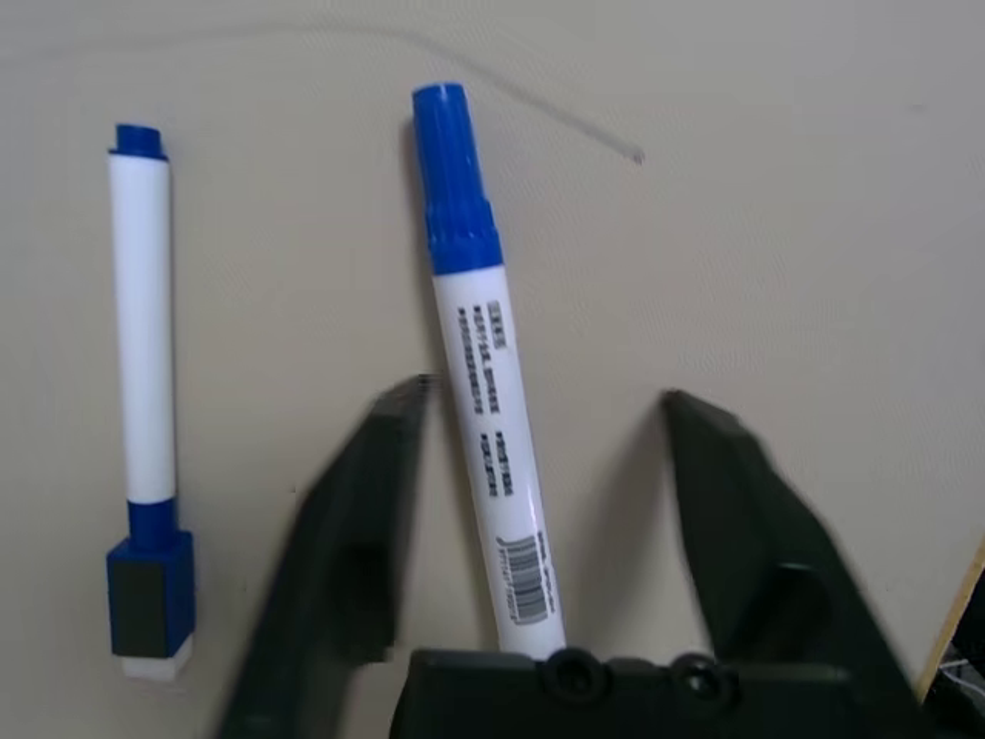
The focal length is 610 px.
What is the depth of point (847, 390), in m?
0.142
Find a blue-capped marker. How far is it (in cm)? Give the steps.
Position in the image: (464, 239)
Endpoints: (451, 378), (519, 366)
Size in the image = √((519 − 451)² + (378 − 366)²) = 69 px
Real size ≈ 1.4 cm
Depth = focal length × real size ÷ size in the image = 610 × 1.4 ÷ 69 = 12.4 cm
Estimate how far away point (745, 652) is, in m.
0.087
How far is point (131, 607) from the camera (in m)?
0.134
